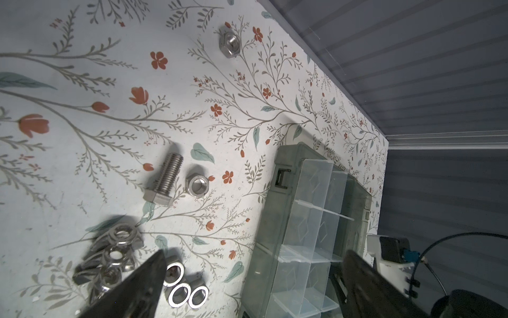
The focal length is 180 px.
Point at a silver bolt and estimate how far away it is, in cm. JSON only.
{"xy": [157, 195], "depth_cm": 16.4}
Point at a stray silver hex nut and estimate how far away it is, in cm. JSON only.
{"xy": [230, 40], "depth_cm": 22.3}
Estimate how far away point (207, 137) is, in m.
0.22
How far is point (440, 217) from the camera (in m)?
0.52
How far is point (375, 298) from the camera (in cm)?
7.1
